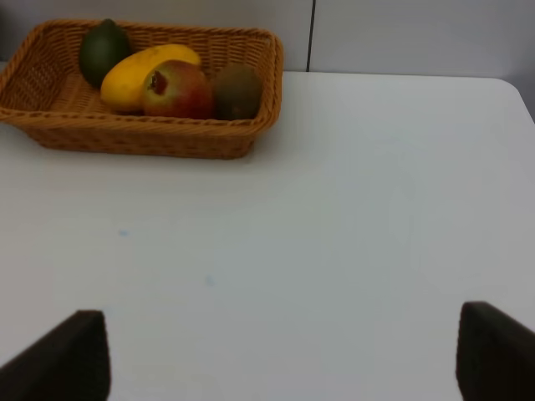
(1) How much further along its pointing direction must the tool tip go to reach the level of the orange-tan basket at (126, 139)?
Solution: 0.414 m along the approach axis.
(2) How far to the side of the end effector does the orange-tan basket at (126, 139) lie?
Solution: Maybe 0.149 m to the left.
